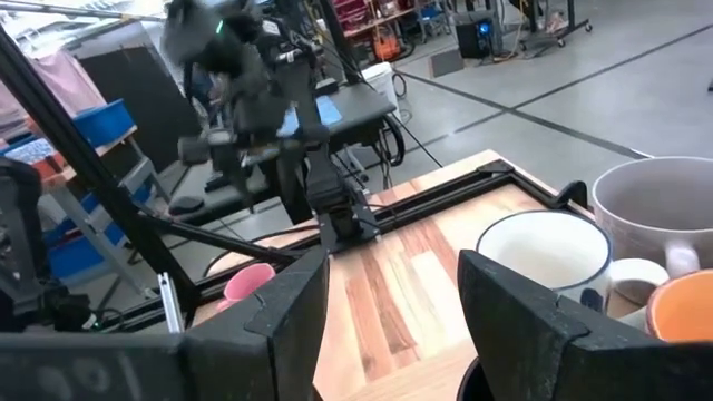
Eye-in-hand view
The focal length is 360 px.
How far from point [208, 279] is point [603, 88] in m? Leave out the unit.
4.01

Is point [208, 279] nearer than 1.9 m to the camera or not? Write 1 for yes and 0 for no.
1

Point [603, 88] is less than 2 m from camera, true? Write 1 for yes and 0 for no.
0

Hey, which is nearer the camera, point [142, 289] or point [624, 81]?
point [142, 289]

